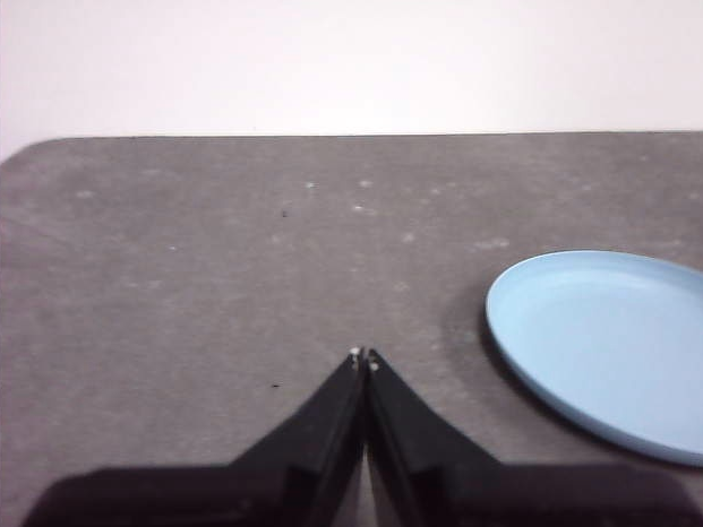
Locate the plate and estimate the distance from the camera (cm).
[610, 347], 33.9 centimetres
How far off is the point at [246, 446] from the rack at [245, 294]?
Not in frame.
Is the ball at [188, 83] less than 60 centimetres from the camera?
Ball not found.
